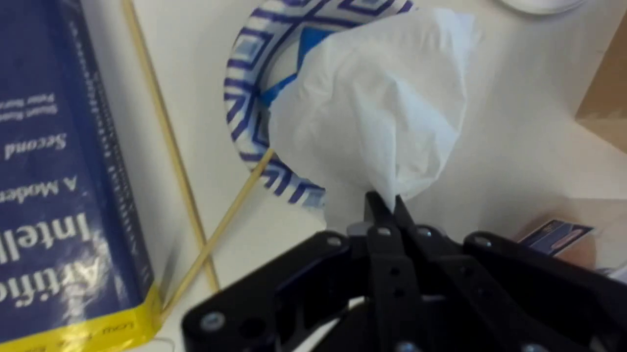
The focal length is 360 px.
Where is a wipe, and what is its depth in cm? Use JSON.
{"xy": [369, 111], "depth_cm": 14.6}
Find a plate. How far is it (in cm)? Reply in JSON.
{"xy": [277, 21], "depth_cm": 22.1}
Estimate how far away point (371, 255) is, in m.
0.107
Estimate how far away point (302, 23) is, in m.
0.238
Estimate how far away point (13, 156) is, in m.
0.190
